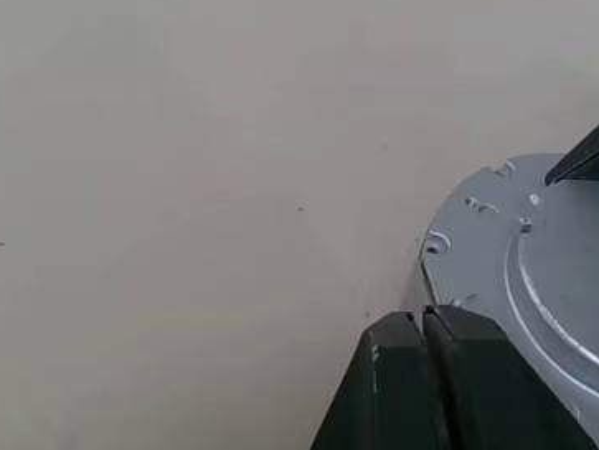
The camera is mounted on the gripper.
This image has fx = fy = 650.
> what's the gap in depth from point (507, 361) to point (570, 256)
61 millimeters
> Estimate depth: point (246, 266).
165 millimeters
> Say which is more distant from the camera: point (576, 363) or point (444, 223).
point (444, 223)
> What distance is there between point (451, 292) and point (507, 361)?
56 millimeters
